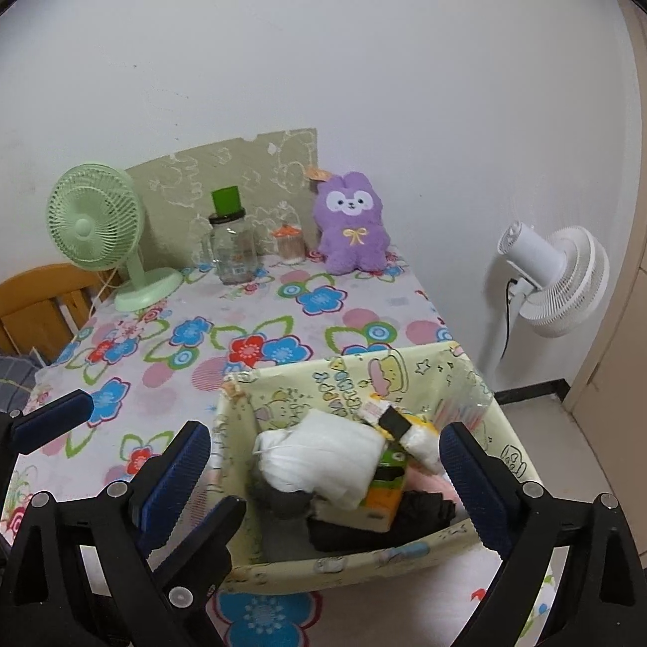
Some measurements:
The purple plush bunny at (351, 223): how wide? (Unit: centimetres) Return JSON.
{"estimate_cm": 12}
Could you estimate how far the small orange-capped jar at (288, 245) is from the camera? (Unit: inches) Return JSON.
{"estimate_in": 24}
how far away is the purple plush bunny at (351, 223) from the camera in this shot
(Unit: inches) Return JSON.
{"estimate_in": 21}
